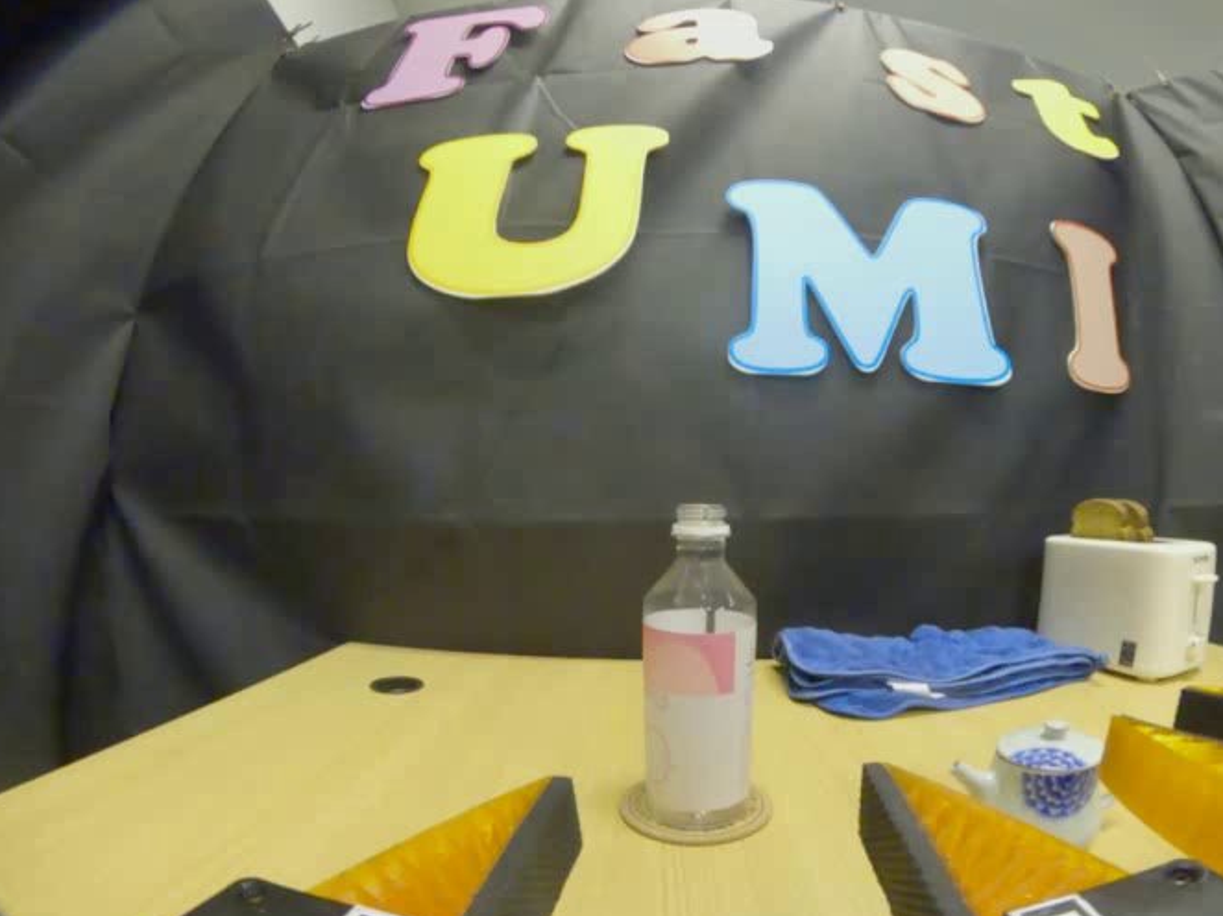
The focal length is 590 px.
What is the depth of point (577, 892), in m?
0.236
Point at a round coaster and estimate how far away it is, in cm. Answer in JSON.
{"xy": [745, 824], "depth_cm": 30.6}
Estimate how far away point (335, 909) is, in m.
0.061
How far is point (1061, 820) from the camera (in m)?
0.218
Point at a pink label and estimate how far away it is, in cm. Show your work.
Location: (688, 658)
Edges: (644, 659), (736, 663)
Size in pixels = √((736 - 644)² + (663 - 659)²) = 92 px
Real size ≈ 4.9 cm
Depth = focal length × real size / size in pixels = 590 × 4.9 / 92 = 31.4 cm
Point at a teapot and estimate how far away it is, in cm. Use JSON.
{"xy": [1041, 783], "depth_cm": 22.8}
